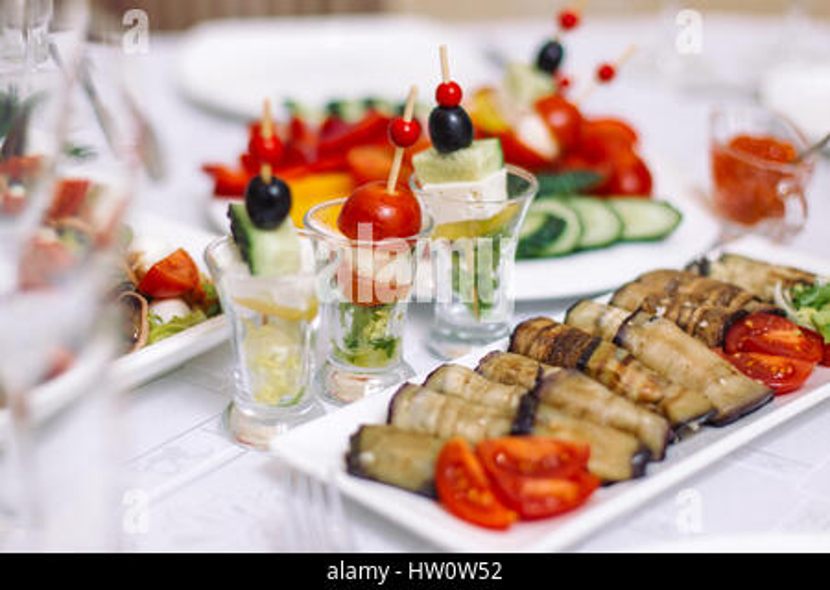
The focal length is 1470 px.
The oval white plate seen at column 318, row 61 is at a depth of 116.0 centimeters.
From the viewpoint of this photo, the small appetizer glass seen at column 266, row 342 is 60.8 centimeters away.
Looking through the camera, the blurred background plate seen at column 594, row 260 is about 79.0 centimeters away.
